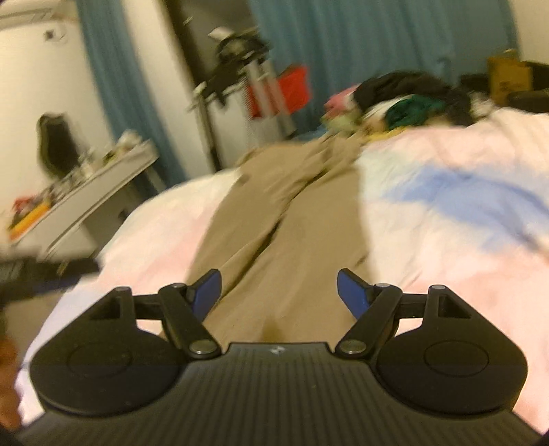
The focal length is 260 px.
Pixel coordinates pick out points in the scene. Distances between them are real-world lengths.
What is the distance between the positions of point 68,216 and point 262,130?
46.95 inches

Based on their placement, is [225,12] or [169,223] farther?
[225,12]

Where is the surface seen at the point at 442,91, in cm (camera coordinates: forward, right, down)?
(87.5, 73.4, -54.9)

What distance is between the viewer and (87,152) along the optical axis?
4.500 feet

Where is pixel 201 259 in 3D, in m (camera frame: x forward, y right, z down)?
(0.327, -0.103, 0.060)

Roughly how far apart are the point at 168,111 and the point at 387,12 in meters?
1.62

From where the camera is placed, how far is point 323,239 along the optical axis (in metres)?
0.29

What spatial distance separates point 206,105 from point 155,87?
0.88m

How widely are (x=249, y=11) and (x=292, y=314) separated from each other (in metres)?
1.84

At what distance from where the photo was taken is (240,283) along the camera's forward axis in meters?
0.28

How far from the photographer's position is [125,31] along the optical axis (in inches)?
48.97

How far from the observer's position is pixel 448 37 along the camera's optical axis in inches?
37.63

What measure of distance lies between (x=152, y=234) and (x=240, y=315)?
0.34m

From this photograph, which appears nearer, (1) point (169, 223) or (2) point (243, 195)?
(2) point (243, 195)

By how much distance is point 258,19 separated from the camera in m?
1.13

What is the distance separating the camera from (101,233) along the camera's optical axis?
148.6 centimetres

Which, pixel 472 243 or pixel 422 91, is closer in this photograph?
pixel 472 243

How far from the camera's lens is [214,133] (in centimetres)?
111.6

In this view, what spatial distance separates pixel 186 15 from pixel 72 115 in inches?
43.01

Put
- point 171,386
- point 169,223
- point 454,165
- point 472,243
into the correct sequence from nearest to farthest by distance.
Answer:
1. point 171,386
2. point 472,243
3. point 454,165
4. point 169,223

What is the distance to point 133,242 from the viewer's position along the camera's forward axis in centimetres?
48.3

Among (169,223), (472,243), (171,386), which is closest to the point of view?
(171,386)

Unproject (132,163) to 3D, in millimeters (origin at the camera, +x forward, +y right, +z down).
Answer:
(1469, -960, -336)
